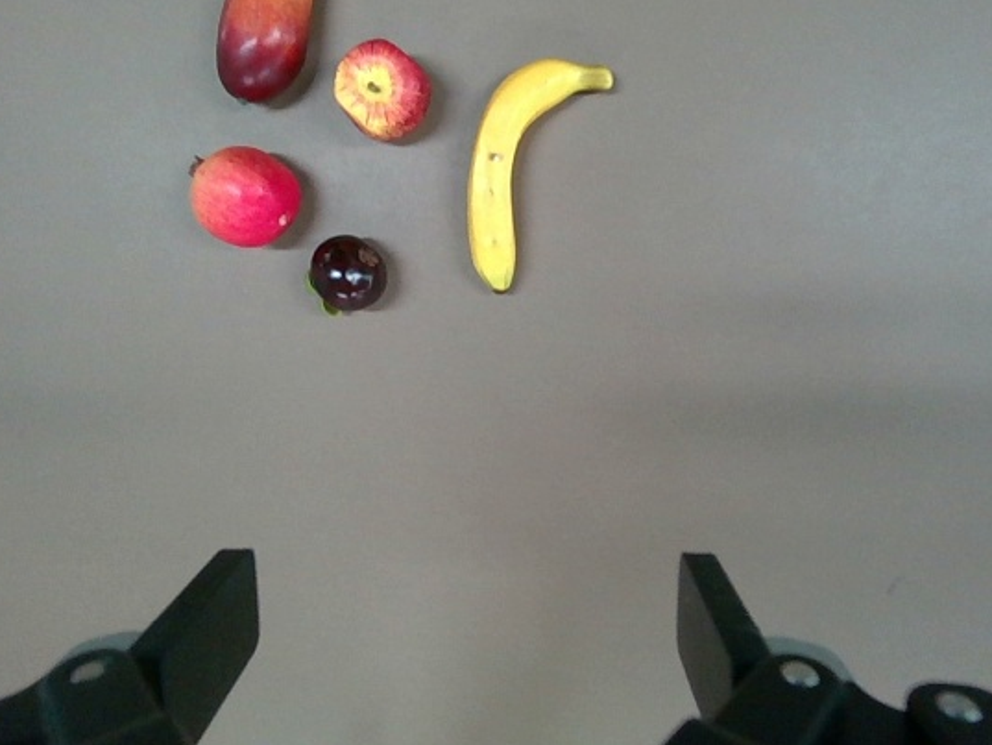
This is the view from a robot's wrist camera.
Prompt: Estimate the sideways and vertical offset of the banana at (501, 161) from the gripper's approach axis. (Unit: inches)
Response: Right: 0.1 in, up: 5.8 in.

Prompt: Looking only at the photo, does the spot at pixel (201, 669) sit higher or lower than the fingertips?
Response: Lower.

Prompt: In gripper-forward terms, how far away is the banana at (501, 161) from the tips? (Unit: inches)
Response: 15.6 in.

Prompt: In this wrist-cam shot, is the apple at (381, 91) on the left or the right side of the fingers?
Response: Left.

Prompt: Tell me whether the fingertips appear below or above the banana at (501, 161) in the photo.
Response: Below.

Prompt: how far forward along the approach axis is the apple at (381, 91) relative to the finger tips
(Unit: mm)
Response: 372 mm.

